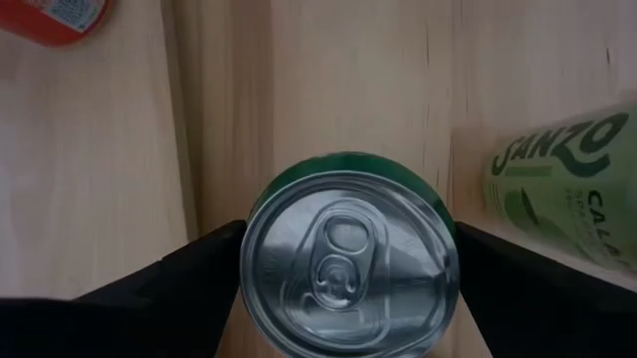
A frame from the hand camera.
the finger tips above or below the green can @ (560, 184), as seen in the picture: below
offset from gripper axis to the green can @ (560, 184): right 7.7 centimetres, then up 1.5 centimetres
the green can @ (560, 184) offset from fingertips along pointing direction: 1.3 centimetres
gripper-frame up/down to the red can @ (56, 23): up 7.4 centimetres
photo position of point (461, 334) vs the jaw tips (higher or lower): lower
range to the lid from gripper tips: 2.6 centimetres
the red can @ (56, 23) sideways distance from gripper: left 13.4 centimetres
